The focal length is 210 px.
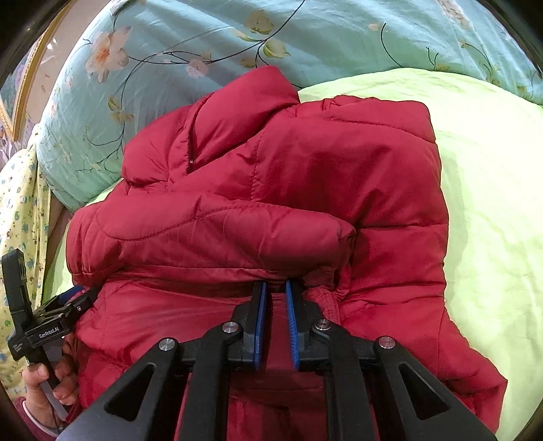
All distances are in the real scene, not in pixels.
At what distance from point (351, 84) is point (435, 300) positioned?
238 millimetres

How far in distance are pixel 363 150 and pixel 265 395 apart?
0.128 m

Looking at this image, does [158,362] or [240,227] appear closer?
[158,362]

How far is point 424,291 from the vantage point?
0.086 metres

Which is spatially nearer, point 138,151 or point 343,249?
point 343,249

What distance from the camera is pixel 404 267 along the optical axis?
0.298ft

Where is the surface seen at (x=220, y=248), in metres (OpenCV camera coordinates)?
(-0.029, 0.009, 0.109)

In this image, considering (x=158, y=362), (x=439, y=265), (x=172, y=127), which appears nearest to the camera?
(x=158, y=362)

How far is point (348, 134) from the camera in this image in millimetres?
99

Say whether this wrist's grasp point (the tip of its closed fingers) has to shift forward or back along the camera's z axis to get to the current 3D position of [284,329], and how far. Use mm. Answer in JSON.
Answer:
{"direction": "back", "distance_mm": 38}

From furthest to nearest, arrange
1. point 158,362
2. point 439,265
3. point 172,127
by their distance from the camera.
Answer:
point 172,127, point 439,265, point 158,362

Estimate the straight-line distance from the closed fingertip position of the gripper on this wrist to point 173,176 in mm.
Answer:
152

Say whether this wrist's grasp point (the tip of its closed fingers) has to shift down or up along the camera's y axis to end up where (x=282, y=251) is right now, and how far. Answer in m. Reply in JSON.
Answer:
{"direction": "up", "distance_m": 0.027}

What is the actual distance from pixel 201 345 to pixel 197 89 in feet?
1.006

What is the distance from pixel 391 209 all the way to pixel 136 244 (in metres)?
0.155

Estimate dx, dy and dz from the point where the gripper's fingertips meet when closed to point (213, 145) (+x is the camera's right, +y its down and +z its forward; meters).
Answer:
(-0.058, -0.117, 0.048)

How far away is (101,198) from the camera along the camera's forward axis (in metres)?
0.373

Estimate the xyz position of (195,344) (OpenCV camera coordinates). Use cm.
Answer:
(-3.2, 4.5, 7.1)

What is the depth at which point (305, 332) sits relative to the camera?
7.5 cm

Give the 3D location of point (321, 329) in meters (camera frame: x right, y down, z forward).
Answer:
(0.018, 0.038, 0.074)

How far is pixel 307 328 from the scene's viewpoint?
7.7cm

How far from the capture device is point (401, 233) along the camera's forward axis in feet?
0.308

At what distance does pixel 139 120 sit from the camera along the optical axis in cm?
25.7

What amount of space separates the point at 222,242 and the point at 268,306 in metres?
0.042

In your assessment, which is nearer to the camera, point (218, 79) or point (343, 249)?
point (343, 249)

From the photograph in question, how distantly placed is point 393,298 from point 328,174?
7.3 centimetres

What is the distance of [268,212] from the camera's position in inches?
4.13
